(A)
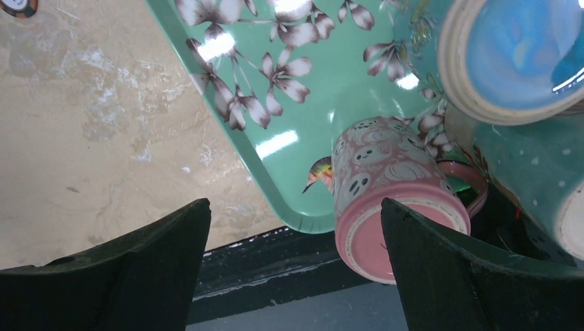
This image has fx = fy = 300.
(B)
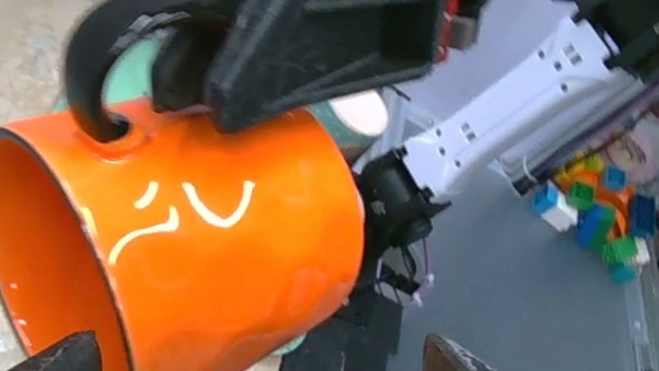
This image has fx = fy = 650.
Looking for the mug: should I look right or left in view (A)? right
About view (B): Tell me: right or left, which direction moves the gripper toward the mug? left
